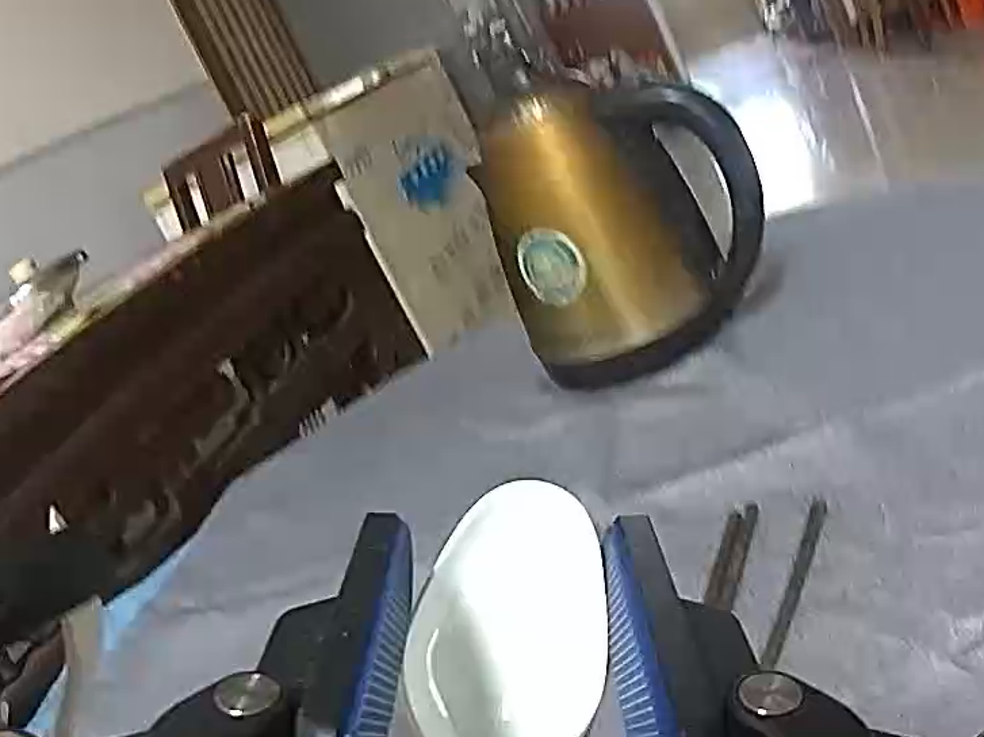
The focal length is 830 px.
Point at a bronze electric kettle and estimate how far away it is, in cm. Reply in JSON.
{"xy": [620, 277], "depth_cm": 55.8}
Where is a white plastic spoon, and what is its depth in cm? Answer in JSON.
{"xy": [508, 644], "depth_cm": 10.8}
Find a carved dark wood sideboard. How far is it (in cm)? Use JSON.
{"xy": [275, 314], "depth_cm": 91.0}
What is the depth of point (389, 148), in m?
2.146
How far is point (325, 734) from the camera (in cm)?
7.5
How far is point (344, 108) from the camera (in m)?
1.963
